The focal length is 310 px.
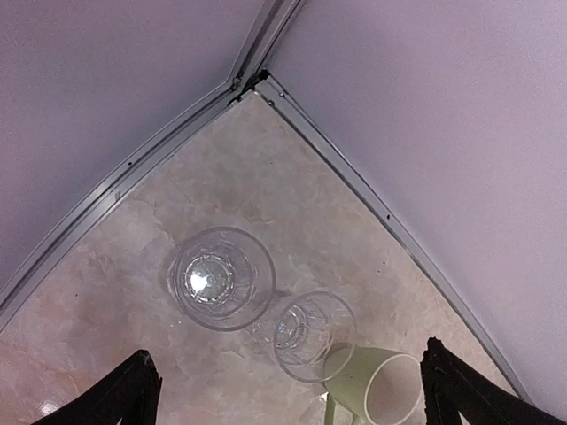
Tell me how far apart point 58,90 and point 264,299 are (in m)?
0.283

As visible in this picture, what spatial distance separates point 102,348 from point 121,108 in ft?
0.774

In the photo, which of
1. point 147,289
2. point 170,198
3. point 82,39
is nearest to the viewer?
point 82,39

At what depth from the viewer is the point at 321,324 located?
1.177ft

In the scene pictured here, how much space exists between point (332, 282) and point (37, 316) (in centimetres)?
34.2

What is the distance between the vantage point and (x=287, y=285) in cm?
35.3

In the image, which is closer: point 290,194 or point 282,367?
point 282,367

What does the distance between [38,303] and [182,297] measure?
0.524ft

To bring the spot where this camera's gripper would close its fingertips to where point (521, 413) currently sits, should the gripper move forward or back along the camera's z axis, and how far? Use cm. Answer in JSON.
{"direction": "back", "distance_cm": 4.8}

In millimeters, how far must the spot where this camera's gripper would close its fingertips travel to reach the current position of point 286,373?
270

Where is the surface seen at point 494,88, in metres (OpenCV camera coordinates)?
(0.200, -0.118, 0.234)

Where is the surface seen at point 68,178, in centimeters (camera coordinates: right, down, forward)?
(-21.1, -3.4, 25.5)

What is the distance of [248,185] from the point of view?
1.183ft

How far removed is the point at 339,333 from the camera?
36.6 cm

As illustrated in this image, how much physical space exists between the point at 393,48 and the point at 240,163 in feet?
0.706

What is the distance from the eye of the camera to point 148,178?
0.319 meters

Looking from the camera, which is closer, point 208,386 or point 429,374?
point 429,374

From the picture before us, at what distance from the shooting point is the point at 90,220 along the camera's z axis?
29.5cm

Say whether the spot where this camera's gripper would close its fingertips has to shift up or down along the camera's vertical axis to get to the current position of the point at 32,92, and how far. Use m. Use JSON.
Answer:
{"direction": "up", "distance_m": 0.123}

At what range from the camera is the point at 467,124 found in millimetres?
283

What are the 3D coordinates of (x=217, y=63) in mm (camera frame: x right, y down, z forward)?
(-81, -182, 345)

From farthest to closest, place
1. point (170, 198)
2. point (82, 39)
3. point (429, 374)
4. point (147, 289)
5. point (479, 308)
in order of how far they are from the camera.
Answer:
point (479, 308), point (170, 198), point (147, 289), point (82, 39), point (429, 374)

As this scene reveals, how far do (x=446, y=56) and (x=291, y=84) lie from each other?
22.2 cm

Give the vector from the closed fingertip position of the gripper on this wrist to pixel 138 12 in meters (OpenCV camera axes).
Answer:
(-0.099, -0.185, 0.070)

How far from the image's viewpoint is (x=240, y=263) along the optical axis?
1.107 ft

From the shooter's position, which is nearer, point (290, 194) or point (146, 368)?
point (146, 368)

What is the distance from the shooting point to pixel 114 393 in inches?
2.65
